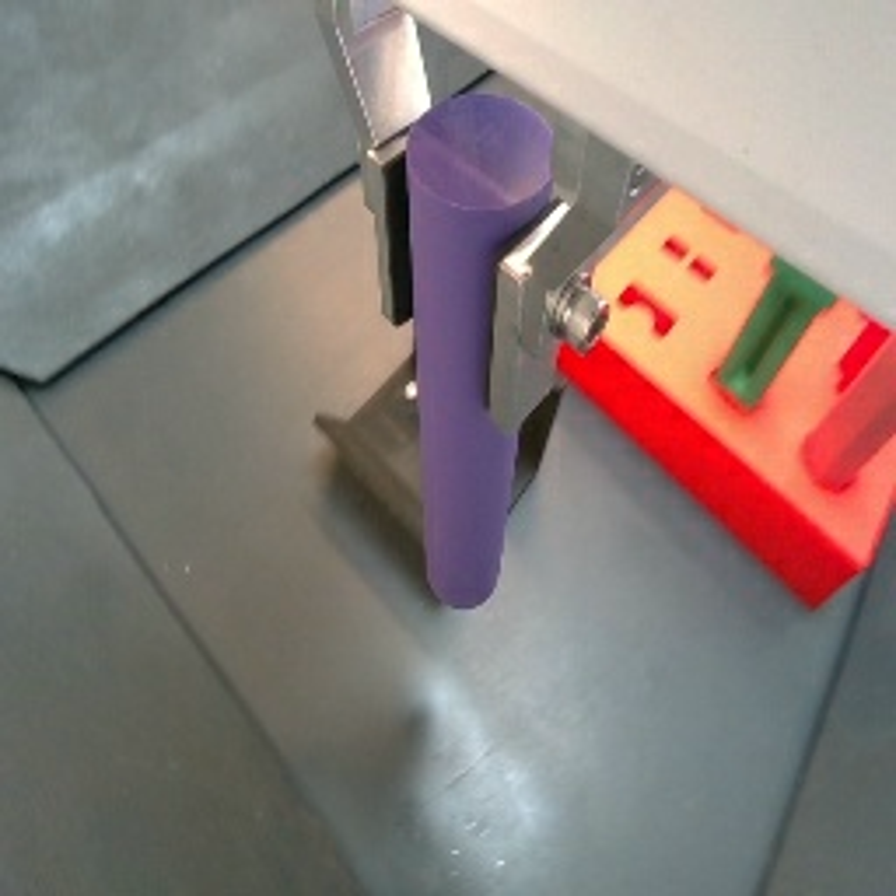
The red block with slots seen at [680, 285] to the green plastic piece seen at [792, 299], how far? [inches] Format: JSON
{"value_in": 4.2}
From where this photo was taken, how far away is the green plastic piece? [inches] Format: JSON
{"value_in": 12.8}
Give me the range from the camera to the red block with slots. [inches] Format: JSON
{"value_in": 16.7}
